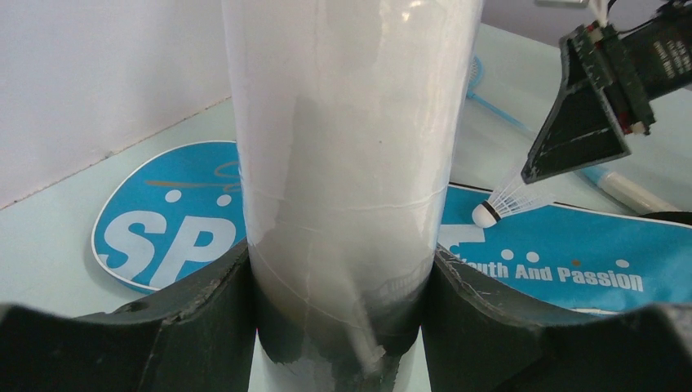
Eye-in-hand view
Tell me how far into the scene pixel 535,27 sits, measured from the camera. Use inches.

29.2

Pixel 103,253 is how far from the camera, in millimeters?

411

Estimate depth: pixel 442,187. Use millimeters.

96

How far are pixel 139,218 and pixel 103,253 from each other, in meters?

0.057

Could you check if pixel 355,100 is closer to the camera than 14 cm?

Yep

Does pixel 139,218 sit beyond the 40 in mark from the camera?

Nope

